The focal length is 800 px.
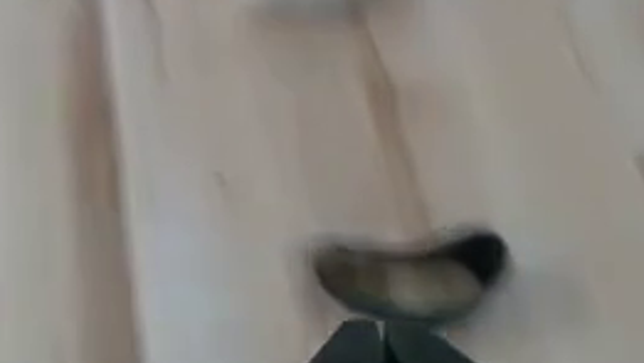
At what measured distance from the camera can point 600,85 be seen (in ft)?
1.008

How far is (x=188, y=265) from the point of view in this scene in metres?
0.248

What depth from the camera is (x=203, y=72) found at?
0.927ft

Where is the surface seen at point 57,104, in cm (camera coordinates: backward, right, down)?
(-26.8, -8.9, -2.5)

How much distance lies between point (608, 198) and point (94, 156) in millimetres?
177

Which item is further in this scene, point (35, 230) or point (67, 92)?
point (67, 92)

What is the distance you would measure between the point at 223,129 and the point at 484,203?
9.3cm

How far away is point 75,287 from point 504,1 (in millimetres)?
196

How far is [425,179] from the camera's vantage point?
0.905ft

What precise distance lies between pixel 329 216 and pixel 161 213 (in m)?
0.054

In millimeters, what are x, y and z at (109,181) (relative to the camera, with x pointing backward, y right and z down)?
(-258, -69, 0)

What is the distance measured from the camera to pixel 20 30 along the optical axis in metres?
0.279

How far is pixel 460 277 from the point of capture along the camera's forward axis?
26.0 centimetres

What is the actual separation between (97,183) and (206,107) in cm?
4.6

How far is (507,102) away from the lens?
0.974 ft

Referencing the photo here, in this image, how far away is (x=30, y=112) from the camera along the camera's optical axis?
265 millimetres

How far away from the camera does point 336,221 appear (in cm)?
26.4

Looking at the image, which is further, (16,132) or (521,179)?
(521,179)

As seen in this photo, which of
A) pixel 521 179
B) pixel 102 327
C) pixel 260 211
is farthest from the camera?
pixel 521 179

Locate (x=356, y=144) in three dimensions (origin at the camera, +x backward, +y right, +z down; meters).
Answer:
(-0.278, 0.012, -0.012)

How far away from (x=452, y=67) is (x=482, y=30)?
0.023m

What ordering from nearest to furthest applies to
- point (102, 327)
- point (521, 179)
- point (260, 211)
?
point (102, 327) → point (260, 211) → point (521, 179)

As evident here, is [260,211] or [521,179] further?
[521,179]
